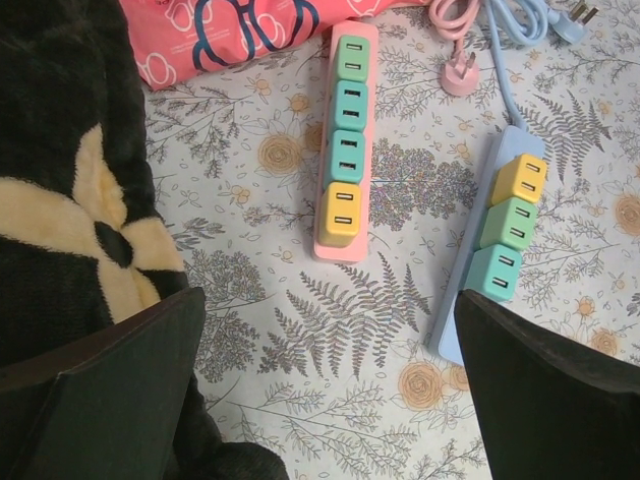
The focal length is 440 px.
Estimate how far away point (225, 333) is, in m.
0.354
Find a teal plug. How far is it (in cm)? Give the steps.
Location: (495, 265)
Endpoints: (470, 264), (516, 278)
Apparent size = √((516 - 470)² + (278 - 264)²) = 48 px
Physical size ≈ 3.6 cm
Distance = focal length · physical size / apparent size = 440 · 3.6 / 48 = 33.0 cm
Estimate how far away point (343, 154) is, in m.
0.327
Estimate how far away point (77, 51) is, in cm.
26.0
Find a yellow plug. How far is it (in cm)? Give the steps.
Location: (342, 195)
Endpoints: (321, 212), (359, 217)
Apparent size = √((359 - 321)² + (217 - 212)²) = 38 px
Physical size ≈ 2.8 cm
Distance = focal length · physical size / apparent size = 440 · 2.8 / 38 = 32.4 cm
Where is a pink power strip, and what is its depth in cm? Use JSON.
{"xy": [354, 253], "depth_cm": 36.0}
